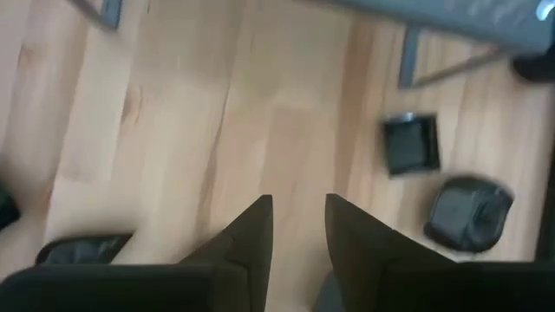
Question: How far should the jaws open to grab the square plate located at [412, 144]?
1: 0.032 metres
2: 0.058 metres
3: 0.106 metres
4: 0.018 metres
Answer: 2

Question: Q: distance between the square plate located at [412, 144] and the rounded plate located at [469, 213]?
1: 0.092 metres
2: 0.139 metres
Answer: 1

